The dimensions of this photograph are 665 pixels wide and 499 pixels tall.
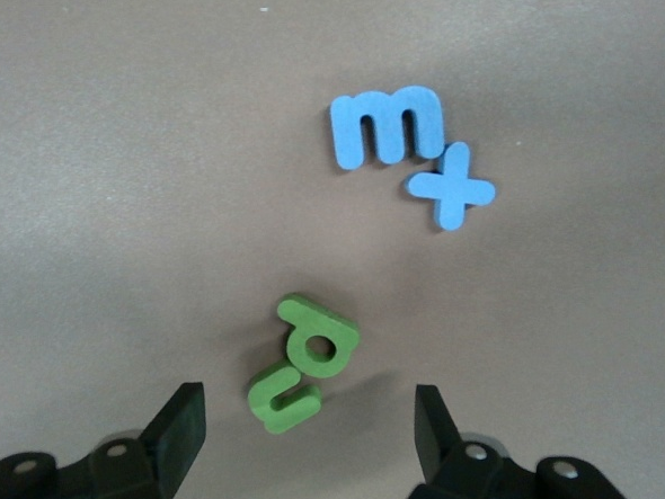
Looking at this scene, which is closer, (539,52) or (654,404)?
(539,52)

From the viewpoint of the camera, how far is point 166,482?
0.395ft

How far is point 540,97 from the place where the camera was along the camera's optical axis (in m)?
0.149

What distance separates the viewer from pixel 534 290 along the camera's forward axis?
0.165 metres

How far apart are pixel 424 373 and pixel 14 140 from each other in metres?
0.171

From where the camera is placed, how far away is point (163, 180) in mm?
154

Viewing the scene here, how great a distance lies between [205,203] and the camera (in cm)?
15.6

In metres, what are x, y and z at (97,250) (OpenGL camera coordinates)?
(-0.086, 0.000, -0.159)

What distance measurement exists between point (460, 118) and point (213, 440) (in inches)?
6.17

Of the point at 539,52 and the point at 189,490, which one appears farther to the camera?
the point at 189,490

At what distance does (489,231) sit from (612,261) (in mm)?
49

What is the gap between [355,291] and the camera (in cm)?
16.4

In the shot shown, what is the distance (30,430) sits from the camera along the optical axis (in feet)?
0.575

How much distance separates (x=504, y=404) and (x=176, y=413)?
0.411 feet

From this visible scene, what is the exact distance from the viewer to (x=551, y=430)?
0.178m

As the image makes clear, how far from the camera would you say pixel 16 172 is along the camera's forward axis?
6.03 inches

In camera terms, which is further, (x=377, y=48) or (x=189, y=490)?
(x=189, y=490)

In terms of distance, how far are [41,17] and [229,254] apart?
0.321 feet

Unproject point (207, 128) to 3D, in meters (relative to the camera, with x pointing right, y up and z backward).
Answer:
(-0.043, 0.042, -0.151)

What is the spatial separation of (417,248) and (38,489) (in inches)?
5.04

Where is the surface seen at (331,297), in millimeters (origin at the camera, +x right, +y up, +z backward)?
(0, -18, -164)
